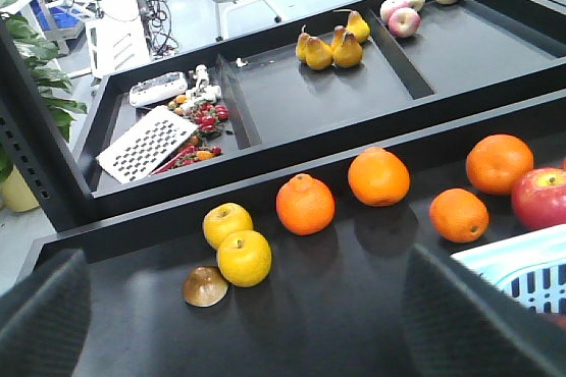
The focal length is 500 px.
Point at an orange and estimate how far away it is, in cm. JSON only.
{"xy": [501, 158], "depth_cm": 73.6}
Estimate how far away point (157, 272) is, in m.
0.834
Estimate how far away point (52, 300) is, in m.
0.099
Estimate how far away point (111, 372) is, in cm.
68.5
